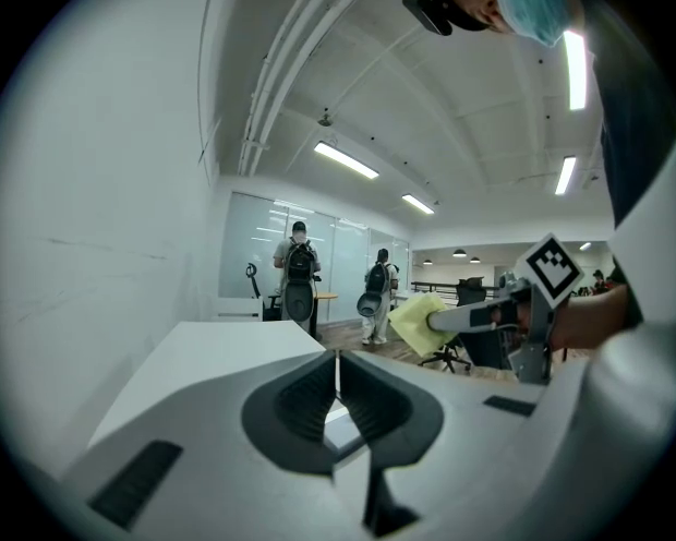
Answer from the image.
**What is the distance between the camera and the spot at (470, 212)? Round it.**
388 centimeters

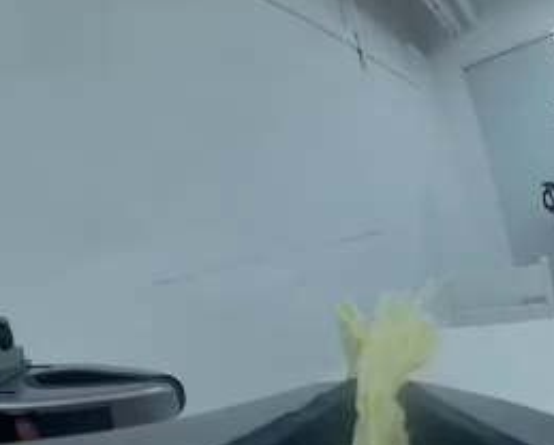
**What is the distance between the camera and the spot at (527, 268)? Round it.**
75 centimeters

